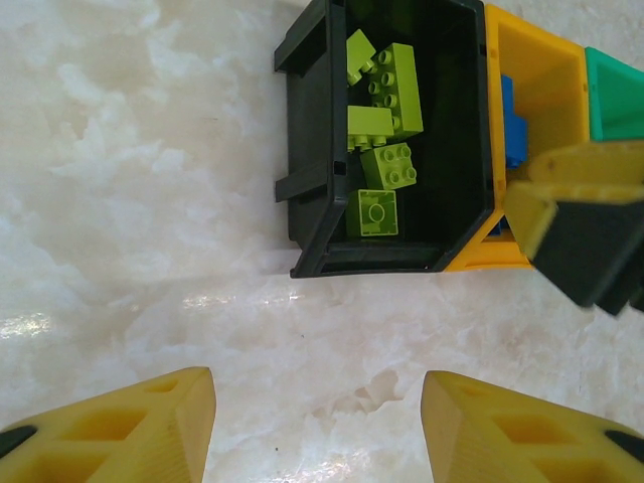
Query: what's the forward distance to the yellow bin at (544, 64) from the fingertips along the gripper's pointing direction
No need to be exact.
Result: 279 millimetres
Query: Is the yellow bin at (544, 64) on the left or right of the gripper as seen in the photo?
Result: right
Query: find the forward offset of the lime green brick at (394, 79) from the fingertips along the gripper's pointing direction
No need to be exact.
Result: 235 millimetres
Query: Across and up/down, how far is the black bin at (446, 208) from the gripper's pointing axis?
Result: right by 89 millimetres and down by 26 millimetres
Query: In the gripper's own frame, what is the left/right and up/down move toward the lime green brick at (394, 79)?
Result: right by 54 millimetres and up by 54 millimetres
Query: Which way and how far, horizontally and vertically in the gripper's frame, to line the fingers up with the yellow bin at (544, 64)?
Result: right by 182 millimetres and up by 64 millimetres
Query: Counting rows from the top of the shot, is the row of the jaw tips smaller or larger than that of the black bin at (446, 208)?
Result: larger
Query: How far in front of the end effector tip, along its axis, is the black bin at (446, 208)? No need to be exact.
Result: 190 millimetres
